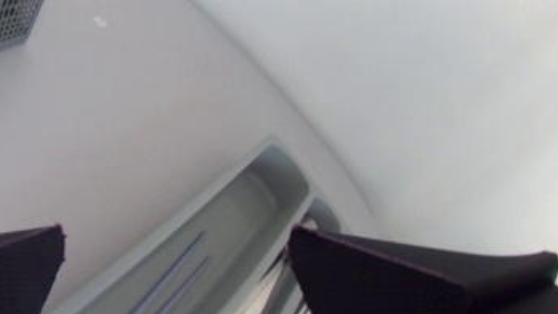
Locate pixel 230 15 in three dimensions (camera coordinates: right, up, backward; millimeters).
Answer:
(-84, 270, -655)

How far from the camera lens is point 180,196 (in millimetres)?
360

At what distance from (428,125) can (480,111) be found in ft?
0.34

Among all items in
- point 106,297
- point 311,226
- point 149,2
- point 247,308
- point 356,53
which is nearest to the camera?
point 106,297

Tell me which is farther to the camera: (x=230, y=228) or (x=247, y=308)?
(x=230, y=228)

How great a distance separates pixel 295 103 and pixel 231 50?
15.8 cm

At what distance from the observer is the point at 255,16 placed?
642mm

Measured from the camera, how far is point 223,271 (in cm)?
34.6

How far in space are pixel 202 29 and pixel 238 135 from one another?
23.2 cm

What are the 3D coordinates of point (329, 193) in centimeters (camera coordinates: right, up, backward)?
(8.4, -5.8, -59.5)

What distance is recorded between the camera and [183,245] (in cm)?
32.9

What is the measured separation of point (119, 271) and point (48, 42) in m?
0.28

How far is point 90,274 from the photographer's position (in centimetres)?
24.6

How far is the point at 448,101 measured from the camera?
60.1cm

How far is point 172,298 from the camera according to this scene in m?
0.29

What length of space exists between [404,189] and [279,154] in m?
0.36

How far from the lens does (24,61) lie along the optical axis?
0.30m

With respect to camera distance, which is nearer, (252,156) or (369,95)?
(252,156)

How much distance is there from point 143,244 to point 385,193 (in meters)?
0.56

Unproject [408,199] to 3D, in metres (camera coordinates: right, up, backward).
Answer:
(0.263, -0.084, -0.700)

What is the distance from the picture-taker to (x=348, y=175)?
2.260ft

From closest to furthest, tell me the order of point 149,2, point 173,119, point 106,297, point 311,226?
1. point 106,297
2. point 173,119
3. point 311,226
4. point 149,2

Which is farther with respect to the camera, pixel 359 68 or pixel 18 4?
pixel 359 68
